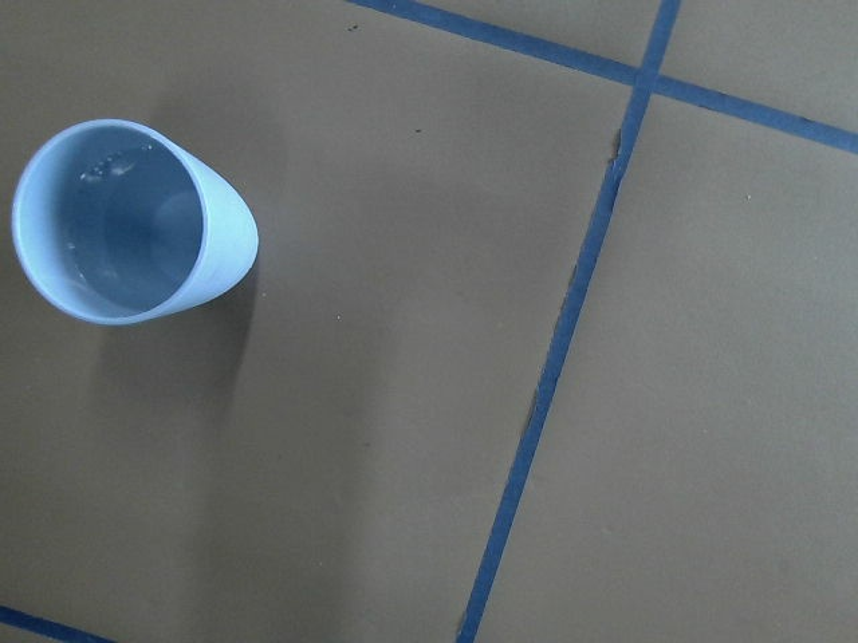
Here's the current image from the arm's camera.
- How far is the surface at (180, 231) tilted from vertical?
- Approx. 75 deg
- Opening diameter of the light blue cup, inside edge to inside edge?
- Approx. 0.07 m
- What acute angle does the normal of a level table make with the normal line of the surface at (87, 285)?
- Approx. 88 deg
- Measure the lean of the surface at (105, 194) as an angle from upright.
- Approx. 4 deg
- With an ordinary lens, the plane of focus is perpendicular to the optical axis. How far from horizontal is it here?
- Approx. 4 deg
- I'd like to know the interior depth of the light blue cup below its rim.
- Approx. 0.09 m
